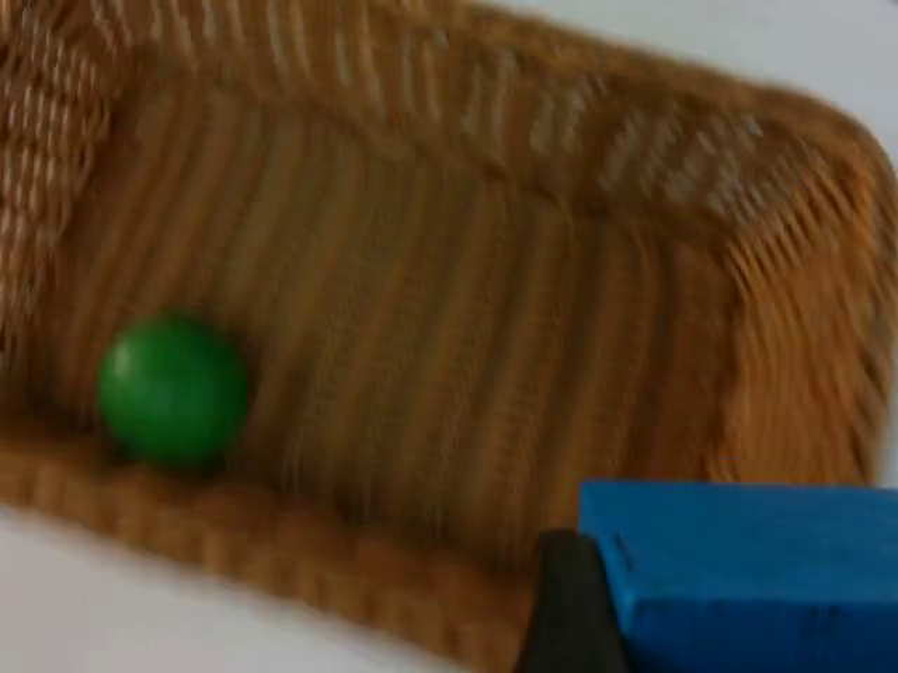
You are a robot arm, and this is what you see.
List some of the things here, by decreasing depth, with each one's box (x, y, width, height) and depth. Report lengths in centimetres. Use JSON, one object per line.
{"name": "brown wicker basket", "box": [0, 0, 898, 670], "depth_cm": 29.6}
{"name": "green ball", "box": [98, 315, 150, 155], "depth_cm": 25.3}

